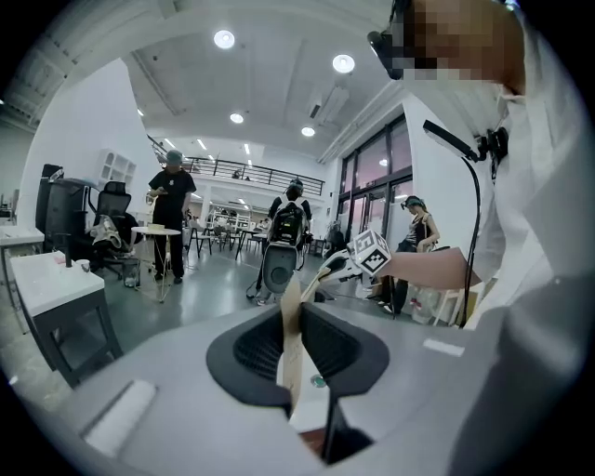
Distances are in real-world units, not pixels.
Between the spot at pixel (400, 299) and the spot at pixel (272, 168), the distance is 650.2 cm.
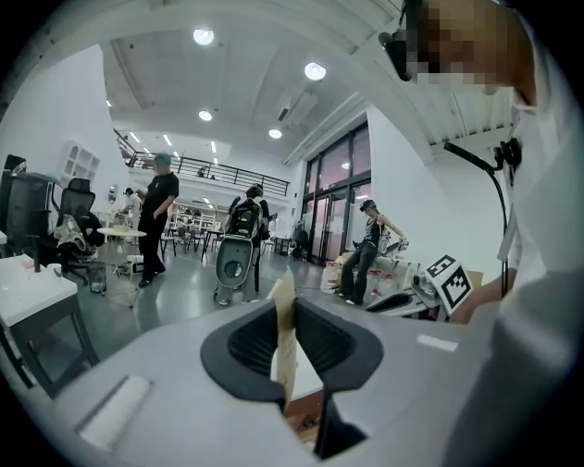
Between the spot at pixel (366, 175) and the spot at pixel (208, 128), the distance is 635.7 cm.
